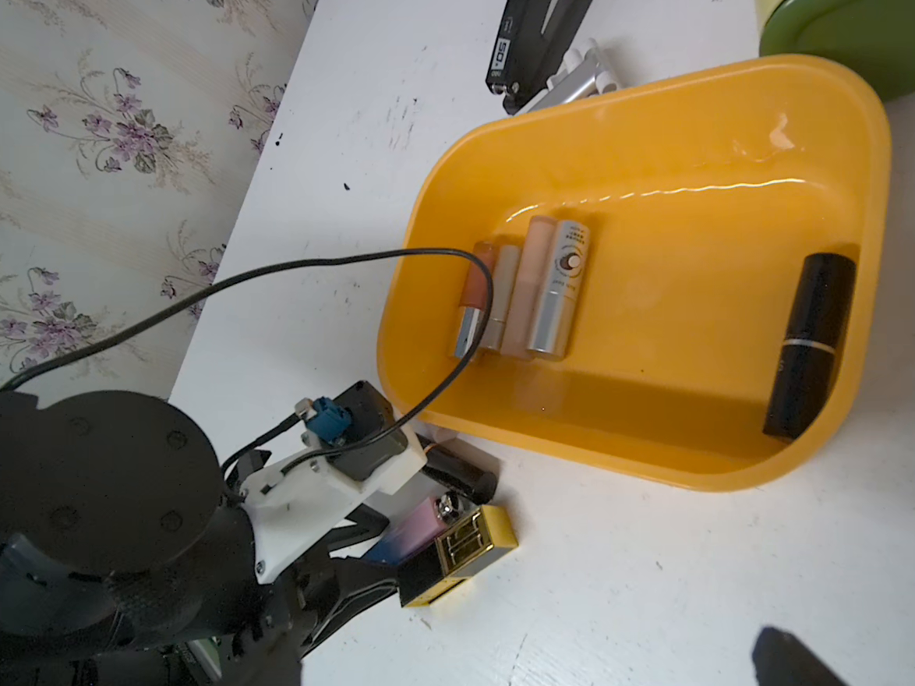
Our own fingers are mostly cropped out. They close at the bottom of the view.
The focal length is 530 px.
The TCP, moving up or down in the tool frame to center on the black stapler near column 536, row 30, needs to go 11.6 centimetres up.
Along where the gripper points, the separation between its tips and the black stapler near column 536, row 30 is 35.8 centimetres.
